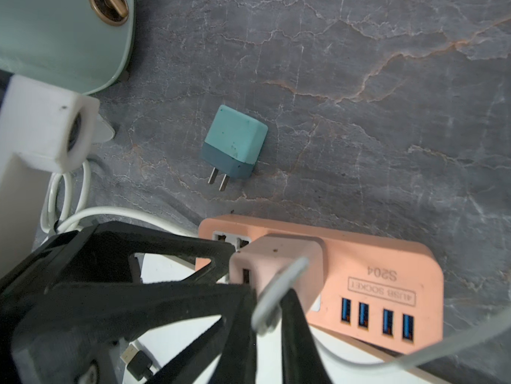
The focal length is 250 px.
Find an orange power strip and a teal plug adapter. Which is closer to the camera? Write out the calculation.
Orange power strip: at (383, 288), depth: about 13.6 cm
Teal plug adapter: at (232, 145), depth: about 19.2 cm
Depths: 13.6 < 19.2
Closer to the camera: orange power strip
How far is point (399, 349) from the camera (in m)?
0.130
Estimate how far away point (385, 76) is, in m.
0.174
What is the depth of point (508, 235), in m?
0.139
